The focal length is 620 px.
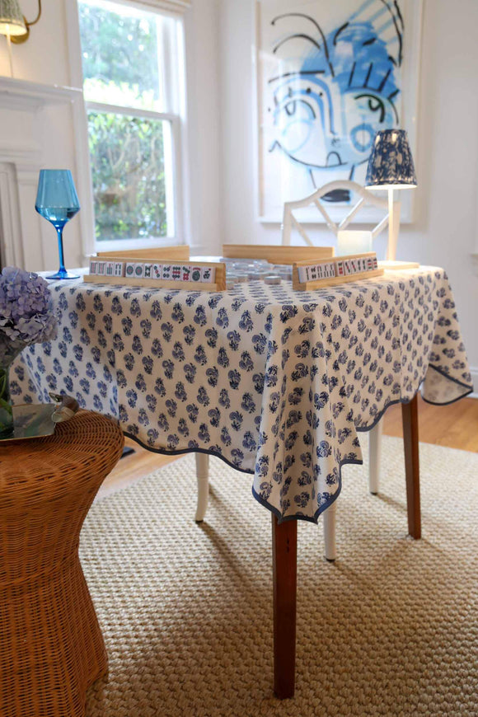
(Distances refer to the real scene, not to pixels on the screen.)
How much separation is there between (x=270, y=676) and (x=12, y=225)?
84.5 inches

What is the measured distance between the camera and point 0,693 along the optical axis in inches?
42.9

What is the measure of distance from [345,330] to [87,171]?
2.28 metres

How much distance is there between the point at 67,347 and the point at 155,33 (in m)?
2.78

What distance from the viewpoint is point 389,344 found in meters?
1.39

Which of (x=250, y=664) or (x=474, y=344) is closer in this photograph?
(x=250, y=664)

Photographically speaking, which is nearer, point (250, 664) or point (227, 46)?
point (250, 664)

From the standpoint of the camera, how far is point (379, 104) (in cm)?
319

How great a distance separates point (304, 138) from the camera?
11.4ft

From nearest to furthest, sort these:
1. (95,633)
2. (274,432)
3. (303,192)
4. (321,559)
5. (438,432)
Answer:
(274,432) < (95,633) < (321,559) < (438,432) < (303,192)

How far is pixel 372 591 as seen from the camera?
1.59 m

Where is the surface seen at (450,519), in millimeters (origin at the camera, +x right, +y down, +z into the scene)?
(664, 506, 1956)

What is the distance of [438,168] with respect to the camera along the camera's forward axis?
3.11m

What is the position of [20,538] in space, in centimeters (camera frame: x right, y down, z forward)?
(-37, 30, 104)

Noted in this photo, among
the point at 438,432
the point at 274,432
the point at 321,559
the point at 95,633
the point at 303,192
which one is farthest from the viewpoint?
the point at 303,192

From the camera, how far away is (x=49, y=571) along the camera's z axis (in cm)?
114

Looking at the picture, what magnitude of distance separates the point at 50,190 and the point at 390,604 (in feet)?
4.35

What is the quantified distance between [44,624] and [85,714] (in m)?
0.23

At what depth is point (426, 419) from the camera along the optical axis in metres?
2.93

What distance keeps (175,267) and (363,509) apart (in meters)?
1.15

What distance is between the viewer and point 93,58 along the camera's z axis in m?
3.14

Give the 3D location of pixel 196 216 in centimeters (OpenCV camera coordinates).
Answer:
(-26, -87, 382)
